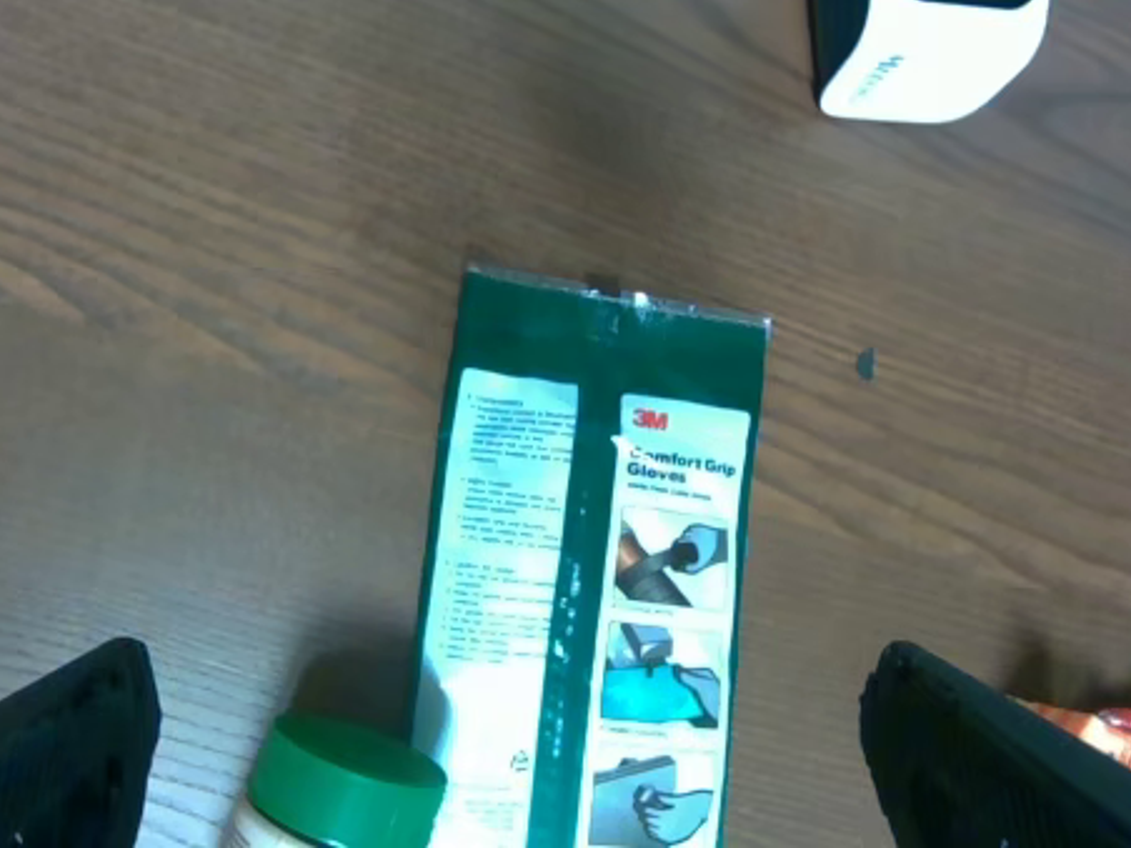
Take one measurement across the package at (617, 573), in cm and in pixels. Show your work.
True span ≈ 13.6 cm
Edge pixels: (425, 555), (739, 585)
Span in the image = √((739 − 425)² + (585 − 555)²) = 315 px
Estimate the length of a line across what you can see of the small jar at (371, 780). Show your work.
True span ≈ 6.5 cm
Edge pixels: (248, 780), (444, 780)
Span in the image = 444 − 248 = 196 px
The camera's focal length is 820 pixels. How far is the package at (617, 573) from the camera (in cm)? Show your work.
Distance from the camera = focal length × true span ÷ span in the image = 820 × 13.6 ÷ 315 = 35.4 cm
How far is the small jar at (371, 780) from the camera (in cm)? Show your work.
Distance from the camera = focal length × true span ÷ span in the image = 820 × 6.5 ÷ 196 = 27.2 cm
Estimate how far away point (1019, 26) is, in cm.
35.5
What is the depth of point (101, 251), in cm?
32.8
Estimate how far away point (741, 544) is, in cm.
35.5
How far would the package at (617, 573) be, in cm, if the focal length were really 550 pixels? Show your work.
Distance from the camera = focal length × true span ÷ span in the image = 550 × 13.6 ÷ 315 = 23.7 cm
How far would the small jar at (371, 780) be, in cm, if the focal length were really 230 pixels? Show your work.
Distance from the camera = focal length × true span ÷ span in the image = 230 × 6.5 ÷ 196 = 7.6 cm
